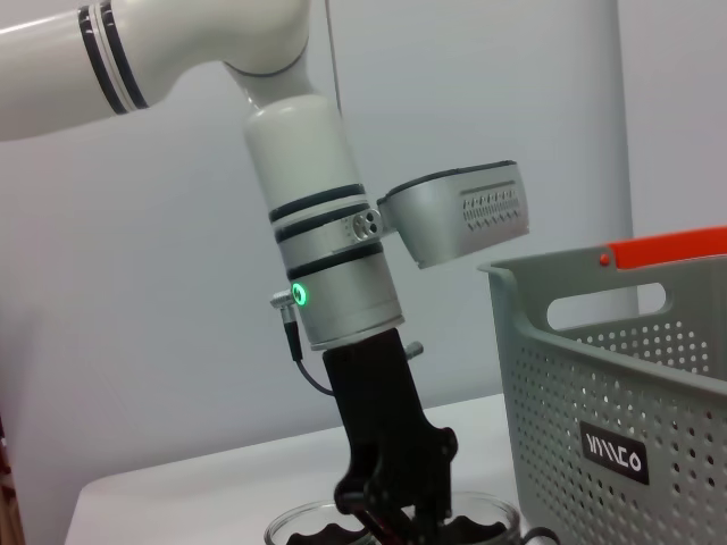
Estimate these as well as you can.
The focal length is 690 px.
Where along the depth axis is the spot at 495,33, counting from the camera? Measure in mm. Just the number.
835
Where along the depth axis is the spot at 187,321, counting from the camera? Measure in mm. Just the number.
783
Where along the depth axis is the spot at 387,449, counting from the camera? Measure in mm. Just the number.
412
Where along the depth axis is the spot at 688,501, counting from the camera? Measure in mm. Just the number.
322
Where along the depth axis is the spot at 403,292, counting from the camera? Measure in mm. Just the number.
847
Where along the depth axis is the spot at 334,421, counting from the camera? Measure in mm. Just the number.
836
